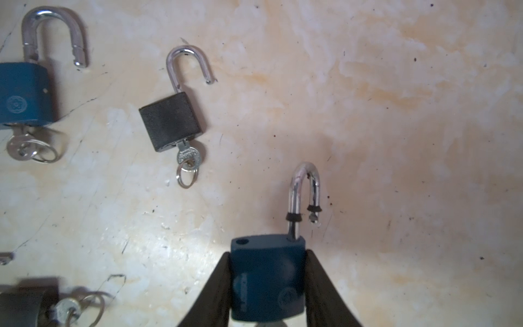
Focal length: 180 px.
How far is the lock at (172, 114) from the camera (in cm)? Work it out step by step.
Physical span: about 3.6 cm
Endpoints: (139, 109), (196, 118)
Span in pixels = sqrt((196 - 139)^2 + (118 - 109)^2) = 58 px
Depth = focal length * physical span / span in pixels = 180 * 3.6 / 58 = 11.2 cm
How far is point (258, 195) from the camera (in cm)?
13.4
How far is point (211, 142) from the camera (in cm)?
13.2
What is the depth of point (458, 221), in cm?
14.4
